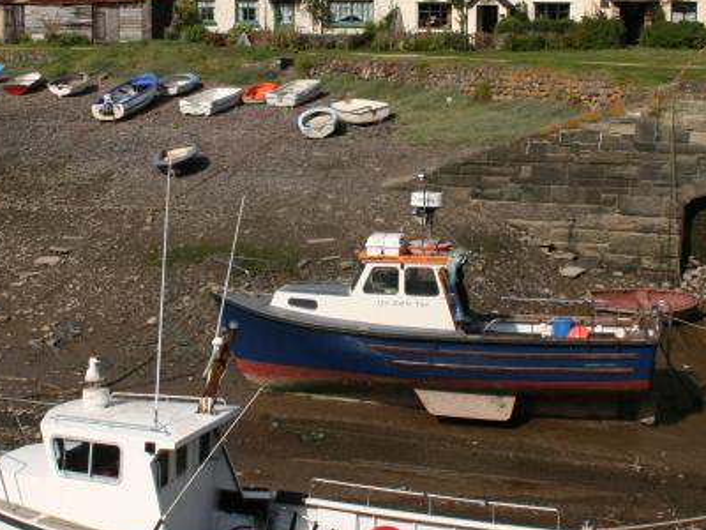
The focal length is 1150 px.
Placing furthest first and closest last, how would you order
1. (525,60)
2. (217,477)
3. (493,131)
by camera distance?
1. (525,60)
2. (493,131)
3. (217,477)

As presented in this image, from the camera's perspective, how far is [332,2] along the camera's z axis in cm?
4008

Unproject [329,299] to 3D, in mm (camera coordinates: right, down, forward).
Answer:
(-355, 502, 17129)

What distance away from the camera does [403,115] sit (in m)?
28.0

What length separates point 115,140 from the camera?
91.2ft

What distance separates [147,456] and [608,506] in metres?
6.46

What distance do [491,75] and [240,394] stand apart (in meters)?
13.6

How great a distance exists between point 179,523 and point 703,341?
39.1 feet

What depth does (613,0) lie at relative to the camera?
37172mm

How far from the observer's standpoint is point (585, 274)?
22.0 m

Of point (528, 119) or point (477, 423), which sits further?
point (528, 119)

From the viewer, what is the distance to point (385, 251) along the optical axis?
55.4 ft

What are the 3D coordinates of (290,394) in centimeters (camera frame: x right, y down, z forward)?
(-97, 200, 1796)

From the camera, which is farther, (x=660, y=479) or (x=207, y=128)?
(x=207, y=128)

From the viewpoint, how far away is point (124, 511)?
35.2ft

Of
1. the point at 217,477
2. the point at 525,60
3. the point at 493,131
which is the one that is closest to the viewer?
the point at 217,477

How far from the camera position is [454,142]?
25516mm

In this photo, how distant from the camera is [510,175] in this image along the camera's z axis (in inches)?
912

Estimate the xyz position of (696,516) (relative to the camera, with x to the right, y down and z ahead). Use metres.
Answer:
(4.13, 3.02, 14.24)

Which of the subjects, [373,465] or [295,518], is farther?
[373,465]

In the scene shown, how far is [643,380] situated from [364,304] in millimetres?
4079

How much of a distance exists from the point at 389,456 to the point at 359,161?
10536 millimetres

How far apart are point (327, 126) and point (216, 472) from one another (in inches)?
633
